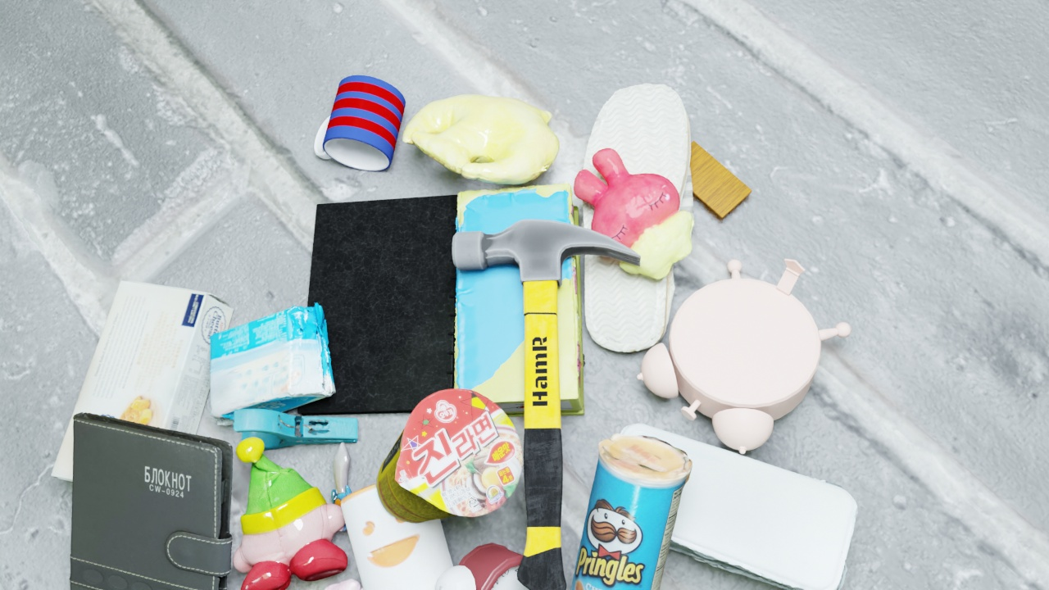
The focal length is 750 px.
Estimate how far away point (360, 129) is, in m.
0.79
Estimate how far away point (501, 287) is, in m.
0.70
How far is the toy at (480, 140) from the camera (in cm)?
78.0
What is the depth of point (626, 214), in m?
0.69
